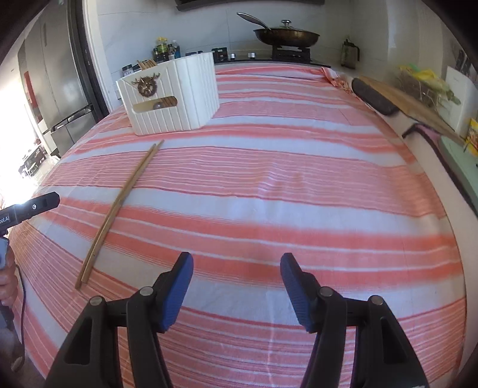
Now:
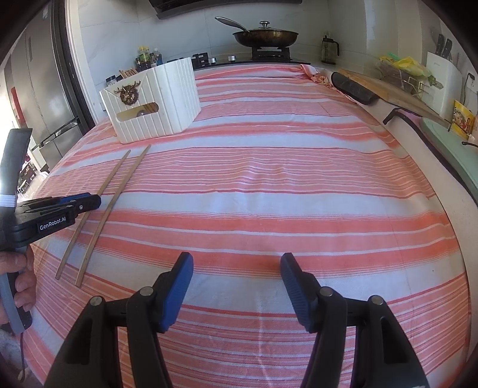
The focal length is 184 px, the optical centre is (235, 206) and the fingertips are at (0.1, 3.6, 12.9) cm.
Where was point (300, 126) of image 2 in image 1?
[320, 132]
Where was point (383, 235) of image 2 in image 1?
[394, 254]
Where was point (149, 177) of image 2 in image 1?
[164, 174]
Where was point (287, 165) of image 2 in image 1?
[306, 174]
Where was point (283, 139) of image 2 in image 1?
[303, 145]
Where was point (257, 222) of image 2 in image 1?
[274, 231]
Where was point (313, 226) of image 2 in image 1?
[328, 240]
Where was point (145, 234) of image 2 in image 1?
[157, 234]
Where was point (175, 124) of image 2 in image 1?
[194, 119]
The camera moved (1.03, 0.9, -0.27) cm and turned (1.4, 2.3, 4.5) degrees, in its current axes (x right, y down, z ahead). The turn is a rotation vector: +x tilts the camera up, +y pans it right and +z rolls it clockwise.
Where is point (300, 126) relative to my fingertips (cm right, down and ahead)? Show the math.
Match in image 1: (320, 132)
Lens distortion: too large to triangulate
Depth by eye ≈ 25.3 cm
Right of the camera ≈ 10.0 cm
Down from the camera ≈ -12.5 cm
From the fingertips = (right, down, depth) - fingertips = (10.0, -12.5, 25.3) - (0.1, 3.6, 12.9) = (9.9, -16.1, 12.4) cm
Between the fingers? no
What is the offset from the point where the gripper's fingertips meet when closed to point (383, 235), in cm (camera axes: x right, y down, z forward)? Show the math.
Match in image 1: (394, 254)
Lens distortion: too large to triangulate
Depth by eye ≈ 12.3 cm
Right of the camera ≈ 13.2 cm
Down from the camera ≈ 2.6 cm
From the fingertips = (right, down, depth) - fingertips = (13.2, 2.6, 12.3) - (0.1, 3.6, 12.9) = (13.1, -1.0, -0.6) cm
Between the fingers? no
